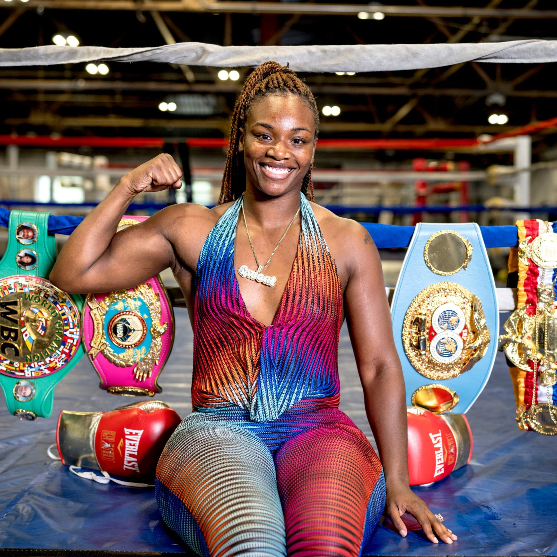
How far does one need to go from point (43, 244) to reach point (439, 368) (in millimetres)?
1182

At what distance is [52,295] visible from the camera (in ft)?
5.02

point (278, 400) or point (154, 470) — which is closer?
point (278, 400)

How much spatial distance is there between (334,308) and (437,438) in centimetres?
50

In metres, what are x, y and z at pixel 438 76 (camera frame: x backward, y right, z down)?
(-8.78, 2.57, -3.25)

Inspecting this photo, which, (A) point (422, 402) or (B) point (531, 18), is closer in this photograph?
(A) point (422, 402)

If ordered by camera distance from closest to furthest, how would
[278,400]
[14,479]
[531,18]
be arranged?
[278,400] → [14,479] → [531,18]

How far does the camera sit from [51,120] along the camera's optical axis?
36.7ft

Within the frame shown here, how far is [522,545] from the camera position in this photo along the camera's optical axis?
3.69 ft

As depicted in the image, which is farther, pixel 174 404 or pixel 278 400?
pixel 174 404

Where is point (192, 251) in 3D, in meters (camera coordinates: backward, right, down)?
(-1.27, -0.20, -0.06)

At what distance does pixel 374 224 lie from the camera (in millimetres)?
1581

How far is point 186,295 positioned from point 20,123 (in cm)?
1208

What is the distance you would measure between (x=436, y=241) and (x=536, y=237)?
29cm

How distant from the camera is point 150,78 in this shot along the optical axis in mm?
9547

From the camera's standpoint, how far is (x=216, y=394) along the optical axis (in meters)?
1.20

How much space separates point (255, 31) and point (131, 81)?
327 cm

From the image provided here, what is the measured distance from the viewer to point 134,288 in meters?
1.54

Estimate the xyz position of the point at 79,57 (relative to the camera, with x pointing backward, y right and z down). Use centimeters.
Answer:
(-158, -58, -64)

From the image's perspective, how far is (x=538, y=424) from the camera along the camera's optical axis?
61.4 inches

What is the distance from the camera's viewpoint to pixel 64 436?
1499mm

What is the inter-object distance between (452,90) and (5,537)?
878cm

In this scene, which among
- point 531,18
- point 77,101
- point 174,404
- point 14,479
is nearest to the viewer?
point 14,479
